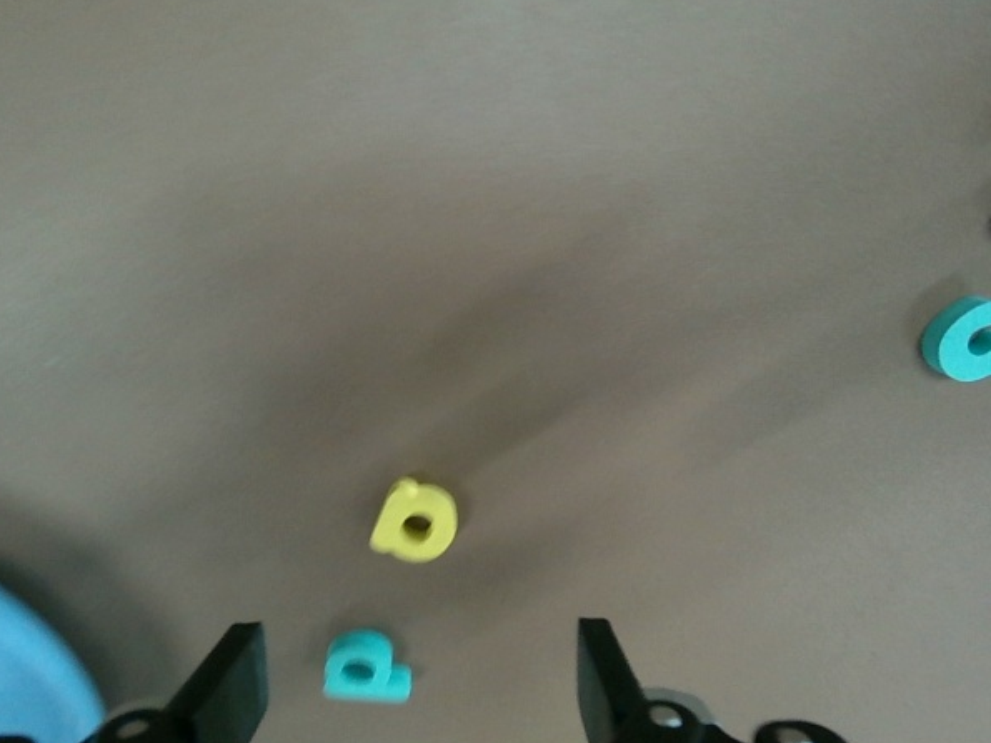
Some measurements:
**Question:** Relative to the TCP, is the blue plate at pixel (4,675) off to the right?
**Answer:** No

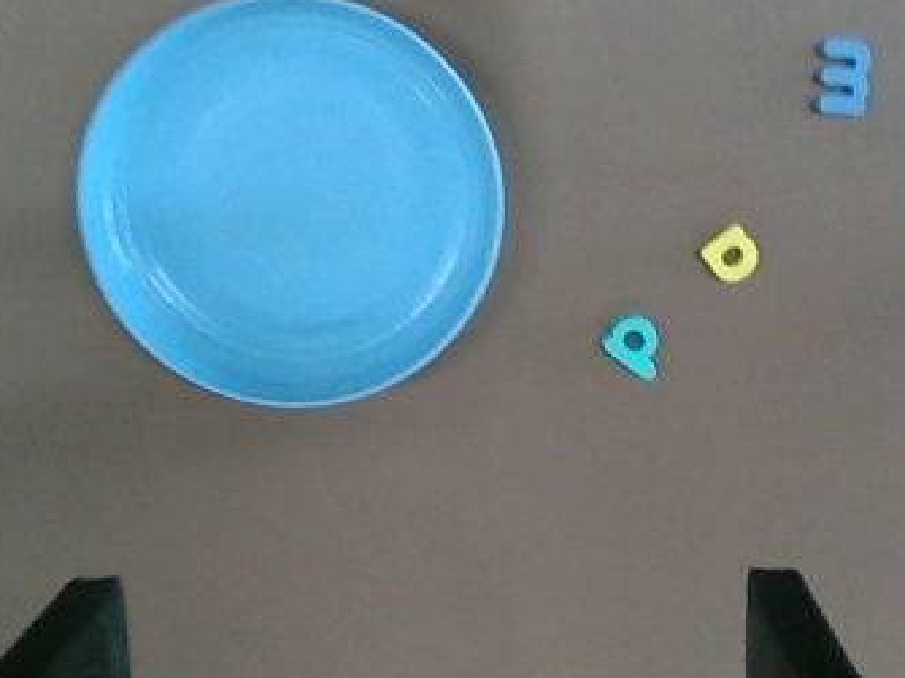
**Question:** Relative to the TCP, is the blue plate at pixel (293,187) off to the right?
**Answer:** No

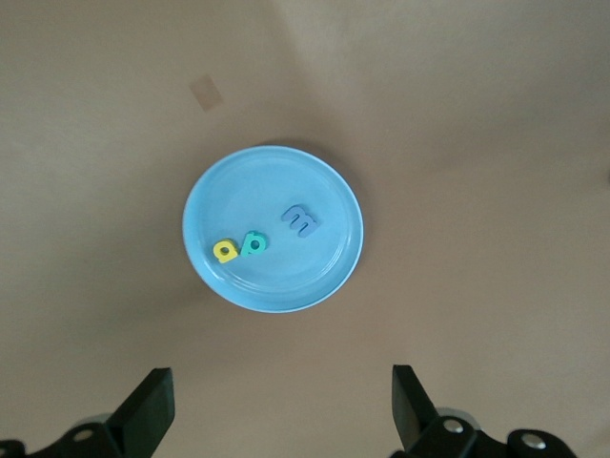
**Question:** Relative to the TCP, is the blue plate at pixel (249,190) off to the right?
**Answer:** No

